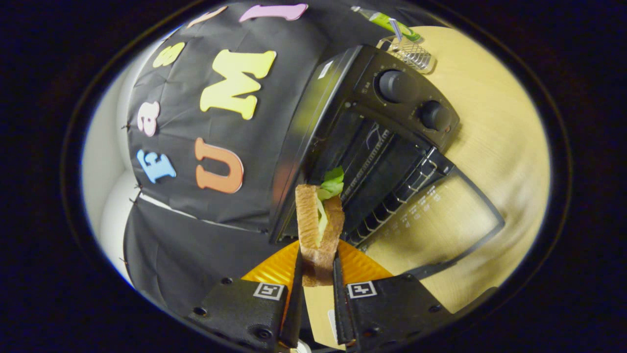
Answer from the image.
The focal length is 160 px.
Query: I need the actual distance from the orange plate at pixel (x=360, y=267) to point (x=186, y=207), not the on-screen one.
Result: The direct distance between the orange plate at pixel (x=360, y=267) and point (x=186, y=207) works out to 120.8 cm.
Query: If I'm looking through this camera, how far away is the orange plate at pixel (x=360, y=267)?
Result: The orange plate at pixel (x=360, y=267) is at a depth of 8.8 cm.
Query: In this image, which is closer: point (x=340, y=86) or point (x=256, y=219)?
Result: Weighing point (x=340, y=86) against point (x=256, y=219) for camera distance, the nearer is point (x=340, y=86).
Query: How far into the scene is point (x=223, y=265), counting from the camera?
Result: From where the picture was taken, point (x=223, y=265) is about 74.7 cm away.
